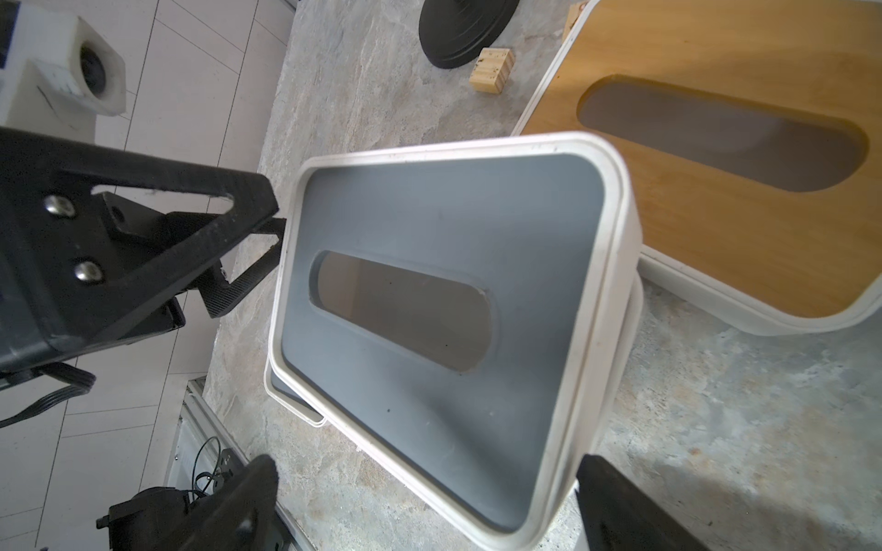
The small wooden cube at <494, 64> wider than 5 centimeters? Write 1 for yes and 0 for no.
0
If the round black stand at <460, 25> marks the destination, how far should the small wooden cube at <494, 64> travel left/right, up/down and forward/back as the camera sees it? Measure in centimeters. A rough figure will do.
Left by 3 centimeters, then up by 6 centimeters, then forward by 3 centimeters
